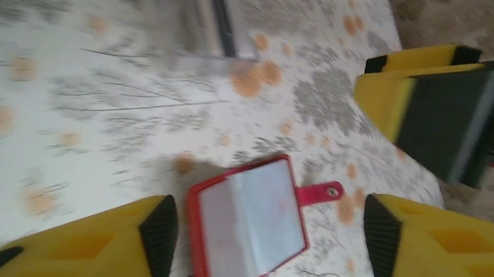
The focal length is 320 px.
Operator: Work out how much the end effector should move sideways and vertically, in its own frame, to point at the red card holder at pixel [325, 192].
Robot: Right: 7cm / down: 18cm
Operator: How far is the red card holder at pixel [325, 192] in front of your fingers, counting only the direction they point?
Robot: 20cm
